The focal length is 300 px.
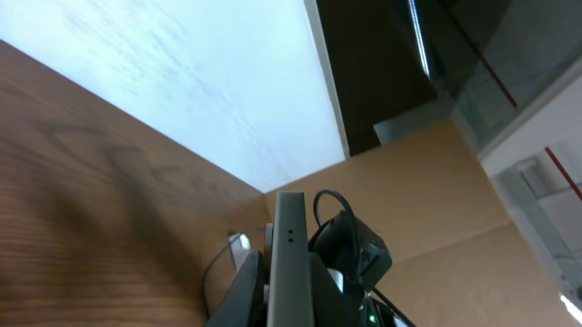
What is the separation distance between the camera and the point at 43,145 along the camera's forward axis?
347mm

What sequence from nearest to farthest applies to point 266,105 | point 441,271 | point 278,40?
point 278,40 → point 266,105 → point 441,271

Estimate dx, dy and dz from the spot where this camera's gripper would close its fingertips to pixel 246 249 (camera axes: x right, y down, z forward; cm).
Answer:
(-11.7, 18.1, 64.9)

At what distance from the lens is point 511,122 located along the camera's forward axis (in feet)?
5.221

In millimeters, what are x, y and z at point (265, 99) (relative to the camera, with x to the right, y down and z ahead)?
(-61, -138, 630)

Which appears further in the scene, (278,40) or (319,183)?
(319,183)

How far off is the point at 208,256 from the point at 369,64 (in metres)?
0.604

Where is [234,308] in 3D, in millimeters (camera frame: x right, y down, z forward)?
(-15, 37, 75)

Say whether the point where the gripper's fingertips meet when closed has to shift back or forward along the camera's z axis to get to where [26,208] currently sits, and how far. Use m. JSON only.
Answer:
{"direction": "forward", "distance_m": 0.206}

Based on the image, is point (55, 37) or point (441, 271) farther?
point (441, 271)

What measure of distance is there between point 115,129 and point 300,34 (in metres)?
0.349

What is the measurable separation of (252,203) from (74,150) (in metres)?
0.689

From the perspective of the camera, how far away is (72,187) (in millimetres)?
363

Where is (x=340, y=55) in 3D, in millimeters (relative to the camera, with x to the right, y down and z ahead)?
(110, -256, 695)

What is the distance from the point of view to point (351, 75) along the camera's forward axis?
2.552ft

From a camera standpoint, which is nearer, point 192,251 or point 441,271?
point 192,251

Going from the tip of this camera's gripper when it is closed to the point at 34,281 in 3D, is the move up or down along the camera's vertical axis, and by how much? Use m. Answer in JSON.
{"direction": "down", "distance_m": 0.079}

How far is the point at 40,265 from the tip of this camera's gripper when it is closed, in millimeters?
329

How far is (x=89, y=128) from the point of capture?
0.431m

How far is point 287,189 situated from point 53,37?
88.7cm

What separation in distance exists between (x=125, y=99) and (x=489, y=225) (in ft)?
3.345

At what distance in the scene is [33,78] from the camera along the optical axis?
1.218 feet

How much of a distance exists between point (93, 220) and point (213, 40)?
1.004 ft

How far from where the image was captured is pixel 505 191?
278.9 centimetres

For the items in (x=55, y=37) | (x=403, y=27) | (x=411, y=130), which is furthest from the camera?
(x=411, y=130)

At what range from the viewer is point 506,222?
0.888 meters

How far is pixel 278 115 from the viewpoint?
27.67 inches
